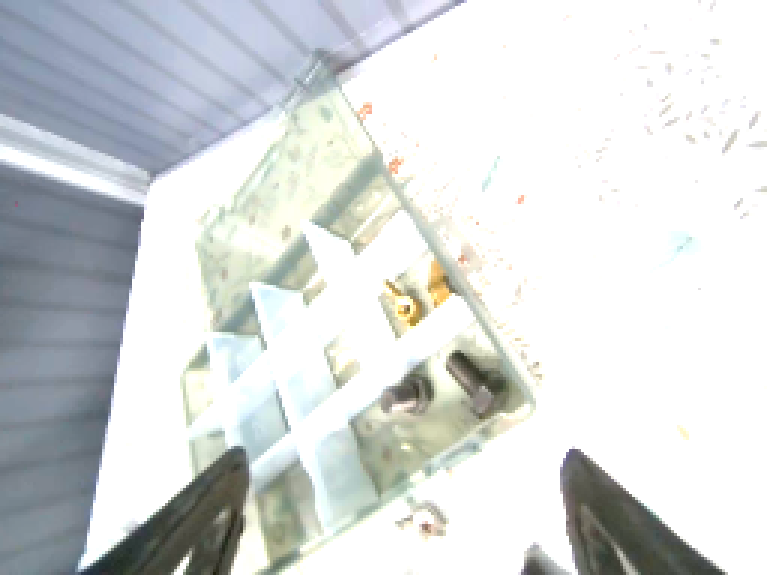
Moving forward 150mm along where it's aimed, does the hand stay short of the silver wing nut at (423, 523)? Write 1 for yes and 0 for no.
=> 0
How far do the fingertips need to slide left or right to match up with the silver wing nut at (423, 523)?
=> Right 10mm
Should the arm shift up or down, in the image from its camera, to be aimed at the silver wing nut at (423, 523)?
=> Down
